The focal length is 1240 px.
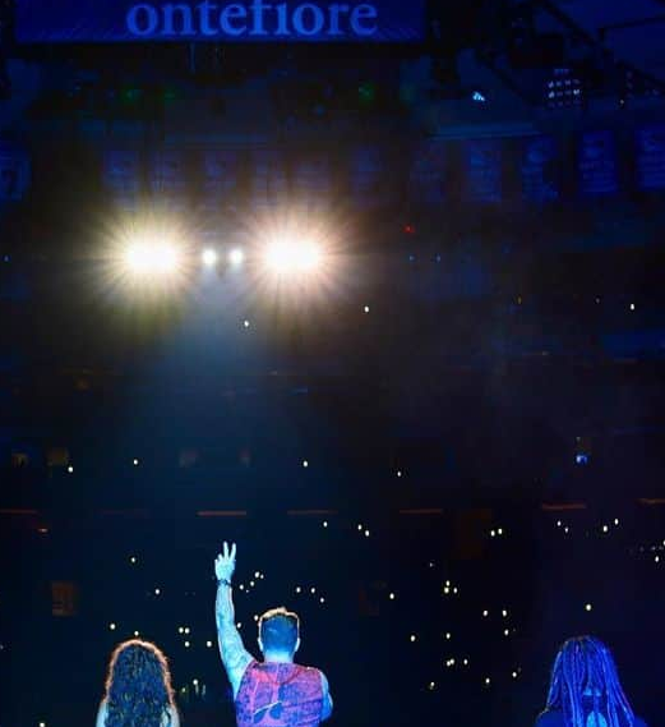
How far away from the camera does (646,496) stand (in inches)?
538

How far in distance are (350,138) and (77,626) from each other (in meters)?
9.81

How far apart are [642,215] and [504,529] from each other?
8936 mm

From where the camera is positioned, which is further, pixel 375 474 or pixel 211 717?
pixel 375 474

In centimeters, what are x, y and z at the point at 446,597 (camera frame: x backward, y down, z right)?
(-1286, 242, 118)

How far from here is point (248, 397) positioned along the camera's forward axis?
601 inches

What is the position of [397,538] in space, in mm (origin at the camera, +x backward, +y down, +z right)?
(-13076, 1838, 683)

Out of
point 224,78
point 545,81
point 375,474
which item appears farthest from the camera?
point 545,81

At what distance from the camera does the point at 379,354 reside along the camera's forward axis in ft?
55.9

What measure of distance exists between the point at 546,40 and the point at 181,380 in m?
5.99

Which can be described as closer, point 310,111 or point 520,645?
point 520,645

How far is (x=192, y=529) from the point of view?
505 inches

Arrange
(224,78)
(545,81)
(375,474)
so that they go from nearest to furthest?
(224,78), (375,474), (545,81)

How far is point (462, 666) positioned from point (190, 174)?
33.7 ft

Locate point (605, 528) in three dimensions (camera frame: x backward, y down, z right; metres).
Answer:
(-12.75, 1.67, 2.73)

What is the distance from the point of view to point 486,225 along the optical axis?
768 inches

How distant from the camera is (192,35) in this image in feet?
31.0

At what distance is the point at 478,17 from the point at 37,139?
11.1 metres

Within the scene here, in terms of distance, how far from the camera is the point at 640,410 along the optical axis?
54.3ft

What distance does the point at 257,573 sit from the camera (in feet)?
42.0

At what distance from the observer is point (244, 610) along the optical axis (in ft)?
42.0

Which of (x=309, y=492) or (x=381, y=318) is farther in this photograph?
(x=381, y=318)

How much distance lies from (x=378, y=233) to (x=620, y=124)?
453cm
